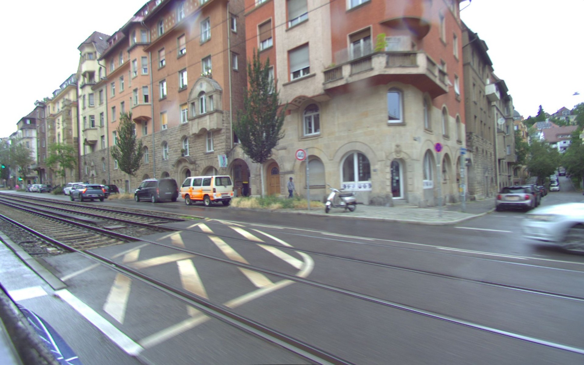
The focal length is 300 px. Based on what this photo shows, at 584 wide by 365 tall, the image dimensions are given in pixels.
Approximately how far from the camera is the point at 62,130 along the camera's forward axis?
182 ft

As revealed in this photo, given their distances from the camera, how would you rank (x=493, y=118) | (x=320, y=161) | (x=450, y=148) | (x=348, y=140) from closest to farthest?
(x=348, y=140)
(x=320, y=161)
(x=450, y=148)
(x=493, y=118)

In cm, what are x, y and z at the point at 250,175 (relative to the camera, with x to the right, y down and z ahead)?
(-288, -49, 2360)

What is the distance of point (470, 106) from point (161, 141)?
1248 inches

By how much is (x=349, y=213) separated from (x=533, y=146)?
78.3 metres

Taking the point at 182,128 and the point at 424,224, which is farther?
the point at 182,128

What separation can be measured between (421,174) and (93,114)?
157ft

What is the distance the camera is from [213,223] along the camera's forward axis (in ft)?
34.0

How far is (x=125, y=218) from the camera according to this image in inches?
575

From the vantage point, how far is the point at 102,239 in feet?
29.8

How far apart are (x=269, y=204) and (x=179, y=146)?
1796 centimetres

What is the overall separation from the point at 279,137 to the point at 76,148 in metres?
52.3

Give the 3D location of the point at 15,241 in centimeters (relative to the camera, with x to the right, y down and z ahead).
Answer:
(-760, 164, 849)

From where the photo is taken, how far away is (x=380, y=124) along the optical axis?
650 inches

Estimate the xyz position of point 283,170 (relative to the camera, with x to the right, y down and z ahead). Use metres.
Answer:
(-0.29, -0.73, 21.22)

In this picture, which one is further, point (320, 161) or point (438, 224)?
point (320, 161)

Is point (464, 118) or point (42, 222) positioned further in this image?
point (464, 118)

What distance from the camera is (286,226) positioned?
9.75 metres

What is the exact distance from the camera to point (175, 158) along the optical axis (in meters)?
31.0

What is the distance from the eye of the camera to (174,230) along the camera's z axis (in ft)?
32.1

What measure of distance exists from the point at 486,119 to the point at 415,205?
28099mm

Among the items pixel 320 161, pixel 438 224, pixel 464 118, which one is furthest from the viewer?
pixel 464 118

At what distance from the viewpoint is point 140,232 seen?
9907mm
